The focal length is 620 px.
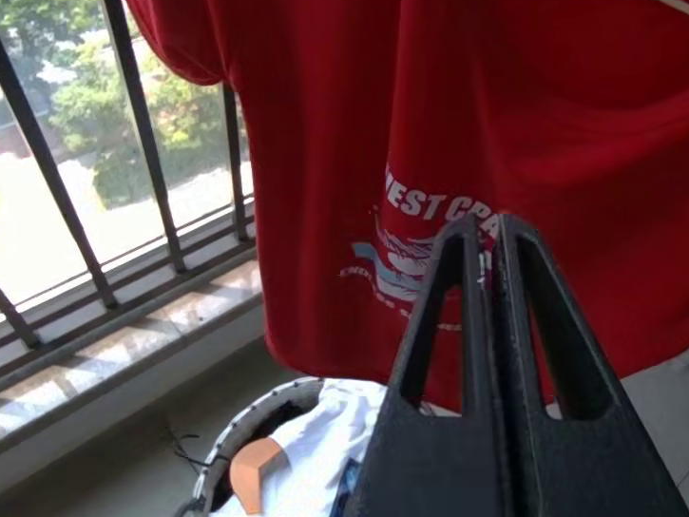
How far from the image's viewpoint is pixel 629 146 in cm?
30.0

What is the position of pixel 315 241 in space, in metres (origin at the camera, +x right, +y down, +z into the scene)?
(-0.019, -0.012, 0.446)

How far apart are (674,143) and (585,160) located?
0.145 feet

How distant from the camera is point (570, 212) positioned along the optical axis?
33.2 centimetres

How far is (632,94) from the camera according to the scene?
29.2 centimetres

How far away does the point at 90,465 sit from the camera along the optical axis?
1.213m

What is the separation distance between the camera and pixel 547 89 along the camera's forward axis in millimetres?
310

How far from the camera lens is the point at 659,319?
1.188ft

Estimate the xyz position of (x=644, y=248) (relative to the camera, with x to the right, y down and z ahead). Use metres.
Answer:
(0.175, -0.006, 0.341)

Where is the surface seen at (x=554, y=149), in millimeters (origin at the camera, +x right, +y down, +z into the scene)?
(113, -58, 321)

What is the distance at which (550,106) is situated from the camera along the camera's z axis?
12.36 inches

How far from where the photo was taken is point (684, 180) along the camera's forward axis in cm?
30.5

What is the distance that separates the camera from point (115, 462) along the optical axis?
1209 mm

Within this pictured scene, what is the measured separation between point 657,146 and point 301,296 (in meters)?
0.286
